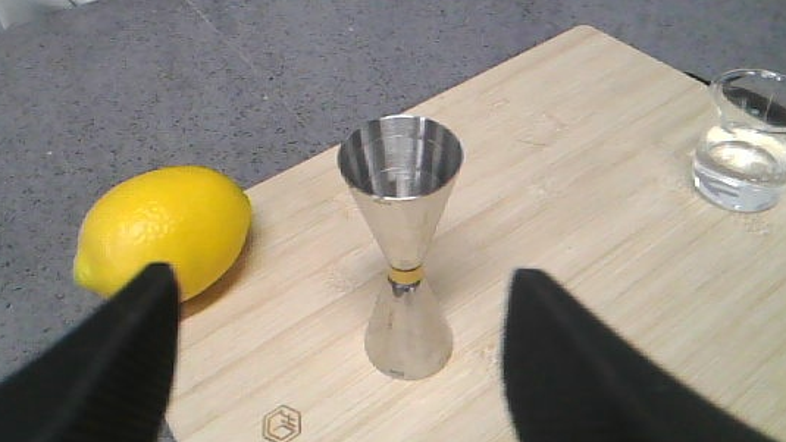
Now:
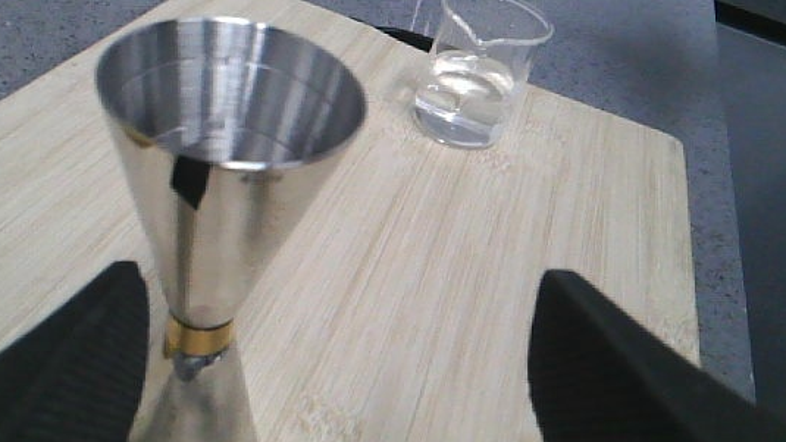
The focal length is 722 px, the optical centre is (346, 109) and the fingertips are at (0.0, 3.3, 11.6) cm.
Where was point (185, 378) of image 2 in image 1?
[397, 296]
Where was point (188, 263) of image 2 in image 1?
[383, 237]
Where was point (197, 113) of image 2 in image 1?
[396, 162]
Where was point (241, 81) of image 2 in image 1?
[414, 147]
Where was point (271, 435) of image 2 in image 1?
[460, 351]
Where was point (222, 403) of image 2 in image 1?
[417, 313]
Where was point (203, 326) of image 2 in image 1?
[398, 268]
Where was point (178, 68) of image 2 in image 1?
[383, 141]
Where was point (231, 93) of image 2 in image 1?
[412, 152]
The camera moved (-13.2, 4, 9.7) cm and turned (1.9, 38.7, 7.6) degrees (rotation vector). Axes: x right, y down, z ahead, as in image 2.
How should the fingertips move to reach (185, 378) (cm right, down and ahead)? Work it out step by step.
Match in image 1: (397, 296)
Lens distortion: small
With the camera's turn undone = (397, 296) rotated by (-1.9, -38.7, -7.6) degrees = (-118, 390)
Shift in x = -118 - 185 = -303 px
Pixels from centre = -118 - 346 = -464 px
Depth = (focal length * move right - pixels from centre * move ahead) / shift = (722 * (-13.2) - (-464) * 9.7) / (-303) = (-9530.4 - (-4500.8)) / (-303) = -5029.6 / (-303) = 16.6 cm
Right of the camera = (x - centre x) * depth / focal length = (185 - 346) * 16.6 / 722 = -3.7 cm
Down from the camera = (y - centre y) * depth / focal length = (378 - 109) * 16.6 / 722 = 6.2 cm
From the fingertips = (right, down, depth) - fingertips = (-3.7, 6.2, 16.6) - (0.0, 3.3, 11.6) = (-3.7, 2.9, 5.0) cm
Would closing now pinch that exact spot? no
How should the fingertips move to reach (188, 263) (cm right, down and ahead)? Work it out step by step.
Match in image 1: (383, 237)
Lens distortion: small
With the camera's turn undone = (383, 237) rotated by (-1.9, -38.7, -7.6) degrees = (-149, 325)
Shift in x = -149 - 188 = -337 px
Pixels from centre = -149 - 346 = -495 px
Depth = (focal length * move right - pixels from centre * move ahead) / shift = (722 * (-13.2) - (-495) * 9.7) / (-337) = (-9530.4 - (-4801.5)) / (-337) = -4728.9 / (-337) = 14.0 cm
Right of the camera = (x - centre x) * depth / focal length = (188 - 346) * 14.0 / 722 = -3.1 cm
Down from the camera = (y - centre y) * depth / focal length = (263 - 109) * 14.0 / 722 = 3.0 cm
From the fingertips = (right, down, depth) - fingertips = (-3.1, 3.0, 14.0) - (0.0, 3.3, 11.6) = (-3.1, -0.3, 2.4) cm
Would closing now pinch that exact spot? no
